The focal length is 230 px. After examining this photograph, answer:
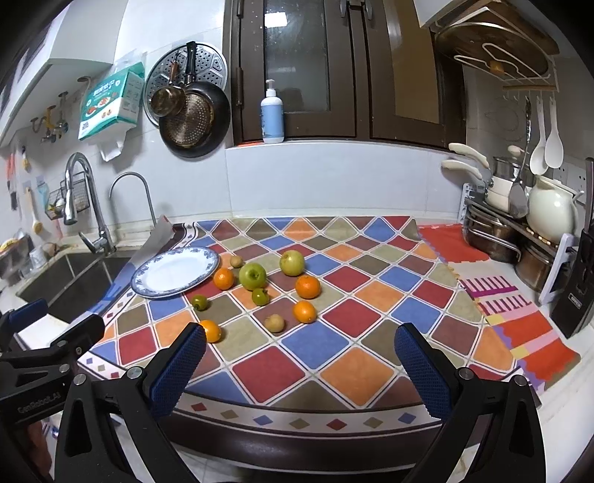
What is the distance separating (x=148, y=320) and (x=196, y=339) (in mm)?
327

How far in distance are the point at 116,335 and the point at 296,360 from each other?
31.5cm

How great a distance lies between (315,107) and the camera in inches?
22.47

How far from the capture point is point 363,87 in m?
0.519

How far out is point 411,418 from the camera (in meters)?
0.176

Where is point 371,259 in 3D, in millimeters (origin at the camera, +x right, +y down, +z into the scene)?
(158, 8, 494)

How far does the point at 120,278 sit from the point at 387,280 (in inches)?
24.77

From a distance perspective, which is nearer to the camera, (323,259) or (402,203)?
(323,259)

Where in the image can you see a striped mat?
(520, 312)

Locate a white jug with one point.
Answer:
(550, 214)

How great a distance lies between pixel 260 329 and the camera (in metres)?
0.320

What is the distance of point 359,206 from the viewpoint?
63.0cm

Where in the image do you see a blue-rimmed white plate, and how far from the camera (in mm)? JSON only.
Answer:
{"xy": [175, 272], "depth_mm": 462}

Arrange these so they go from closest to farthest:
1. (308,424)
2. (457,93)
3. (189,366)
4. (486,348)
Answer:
1. (189,366)
2. (308,424)
3. (486,348)
4. (457,93)

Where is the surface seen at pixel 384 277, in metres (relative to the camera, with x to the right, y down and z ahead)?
(0.164, 0.044, 0.428)

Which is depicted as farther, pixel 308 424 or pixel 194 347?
pixel 308 424

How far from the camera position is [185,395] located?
21.1 cm

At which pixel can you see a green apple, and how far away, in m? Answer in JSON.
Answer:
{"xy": [253, 276], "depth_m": 0.388}

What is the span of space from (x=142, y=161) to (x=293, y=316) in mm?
676

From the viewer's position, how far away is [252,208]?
2.113 feet

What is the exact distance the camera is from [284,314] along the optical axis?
35.0cm

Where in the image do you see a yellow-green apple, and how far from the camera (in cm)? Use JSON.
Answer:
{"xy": [292, 262], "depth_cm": 42.4}
